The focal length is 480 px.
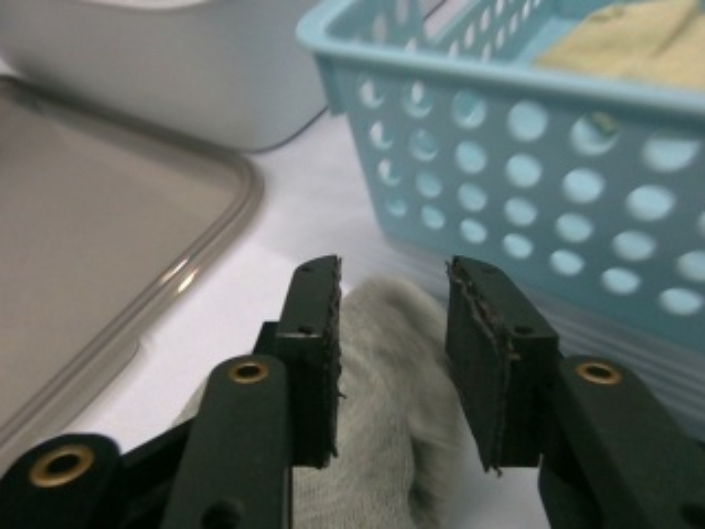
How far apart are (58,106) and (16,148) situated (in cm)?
4.5

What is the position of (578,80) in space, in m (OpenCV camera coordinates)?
(0.046, -0.037, 0.097)

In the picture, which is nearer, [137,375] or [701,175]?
[701,175]

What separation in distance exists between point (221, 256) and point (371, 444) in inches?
4.64

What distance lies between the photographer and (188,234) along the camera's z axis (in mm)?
212

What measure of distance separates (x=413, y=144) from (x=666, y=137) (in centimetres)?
6.5

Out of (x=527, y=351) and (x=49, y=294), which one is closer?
(x=527, y=351)

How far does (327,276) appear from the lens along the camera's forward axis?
0.09m

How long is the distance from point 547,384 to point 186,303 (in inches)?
5.90

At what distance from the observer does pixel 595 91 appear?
0.309 ft

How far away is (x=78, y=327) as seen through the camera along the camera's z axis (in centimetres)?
19.0

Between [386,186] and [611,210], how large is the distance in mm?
72

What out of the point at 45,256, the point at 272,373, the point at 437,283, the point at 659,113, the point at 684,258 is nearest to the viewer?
the point at 272,373

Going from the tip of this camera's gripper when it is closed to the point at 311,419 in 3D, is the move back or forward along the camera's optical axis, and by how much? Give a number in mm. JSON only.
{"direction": "back", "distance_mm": 36}

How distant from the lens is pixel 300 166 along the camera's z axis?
231 mm

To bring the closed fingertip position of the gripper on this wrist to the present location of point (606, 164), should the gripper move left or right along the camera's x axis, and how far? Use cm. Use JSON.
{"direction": "right", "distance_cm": 4.8}

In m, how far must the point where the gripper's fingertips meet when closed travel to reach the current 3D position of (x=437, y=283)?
0.06

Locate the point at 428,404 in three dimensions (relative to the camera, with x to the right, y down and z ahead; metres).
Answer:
(0.019, 0.035, 0.121)

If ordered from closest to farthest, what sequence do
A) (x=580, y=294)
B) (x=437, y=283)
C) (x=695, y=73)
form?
(x=580, y=294) < (x=437, y=283) < (x=695, y=73)

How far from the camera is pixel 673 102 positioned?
0.09 m

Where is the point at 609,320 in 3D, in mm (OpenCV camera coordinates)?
(79, 17, 147)

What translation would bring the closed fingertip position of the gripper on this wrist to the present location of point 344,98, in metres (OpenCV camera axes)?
(-0.011, -0.056, 0.030)

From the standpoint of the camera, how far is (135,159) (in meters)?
0.26

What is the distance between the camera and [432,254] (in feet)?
0.59

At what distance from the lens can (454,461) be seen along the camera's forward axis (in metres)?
0.11

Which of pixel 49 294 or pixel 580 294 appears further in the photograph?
pixel 49 294
